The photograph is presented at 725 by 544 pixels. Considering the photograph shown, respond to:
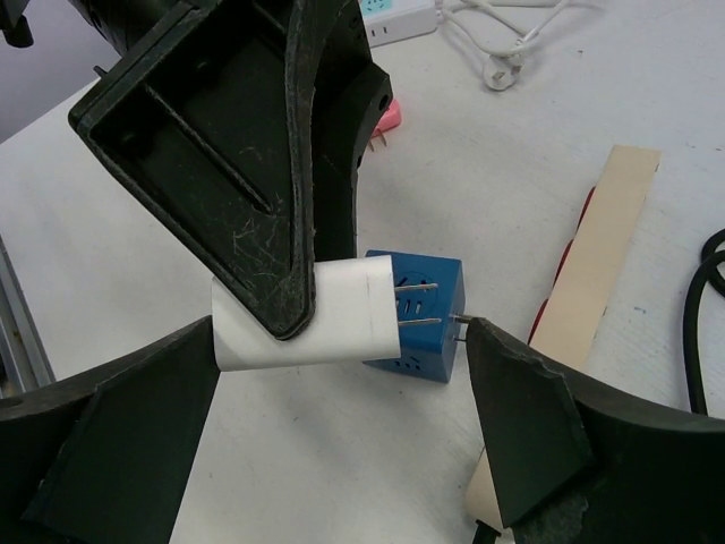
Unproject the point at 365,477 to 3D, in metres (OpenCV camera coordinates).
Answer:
(0.001, 0.120, 0.266)

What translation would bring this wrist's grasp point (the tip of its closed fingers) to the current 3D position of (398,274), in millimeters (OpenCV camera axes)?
(27, -19, 112)

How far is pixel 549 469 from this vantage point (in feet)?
0.274

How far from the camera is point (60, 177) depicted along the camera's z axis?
0.512 m

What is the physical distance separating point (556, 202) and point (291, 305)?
272 millimetres

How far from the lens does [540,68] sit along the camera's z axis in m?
0.404

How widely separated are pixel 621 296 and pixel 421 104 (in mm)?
248

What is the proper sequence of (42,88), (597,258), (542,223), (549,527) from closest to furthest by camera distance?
1. (549,527)
2. (597,258)
3. (542,223)
4. (42,88)

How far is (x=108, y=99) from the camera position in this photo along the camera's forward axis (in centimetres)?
12.0

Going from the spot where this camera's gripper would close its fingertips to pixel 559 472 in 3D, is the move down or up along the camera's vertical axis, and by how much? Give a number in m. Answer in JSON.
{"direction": "down", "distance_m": 0.019}

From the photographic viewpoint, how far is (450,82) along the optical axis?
1.393 feet

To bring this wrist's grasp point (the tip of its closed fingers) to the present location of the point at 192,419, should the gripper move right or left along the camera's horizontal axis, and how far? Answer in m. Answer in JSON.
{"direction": "left", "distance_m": 0.041}

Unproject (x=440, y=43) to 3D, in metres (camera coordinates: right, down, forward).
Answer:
(0.080, -0.245, 0.459)

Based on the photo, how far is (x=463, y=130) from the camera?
1.276 feet

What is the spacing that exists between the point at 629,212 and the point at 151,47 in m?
0.258

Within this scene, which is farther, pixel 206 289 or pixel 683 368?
pixel 206 289

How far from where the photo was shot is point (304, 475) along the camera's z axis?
27.6cm

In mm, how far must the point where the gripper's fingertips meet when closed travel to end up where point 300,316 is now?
30

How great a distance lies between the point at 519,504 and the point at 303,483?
0.203 m

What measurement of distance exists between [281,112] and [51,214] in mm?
473

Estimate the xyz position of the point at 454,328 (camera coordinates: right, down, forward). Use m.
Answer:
(0.056, 0.030, 0.269)

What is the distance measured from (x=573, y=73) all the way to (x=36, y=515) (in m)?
0.458

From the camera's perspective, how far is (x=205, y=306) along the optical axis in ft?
1.187

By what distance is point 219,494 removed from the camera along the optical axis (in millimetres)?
282

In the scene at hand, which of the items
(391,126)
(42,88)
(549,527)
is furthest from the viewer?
(42,88)

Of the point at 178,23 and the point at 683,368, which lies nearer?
the point at 178,23

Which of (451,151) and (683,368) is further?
(451,151)
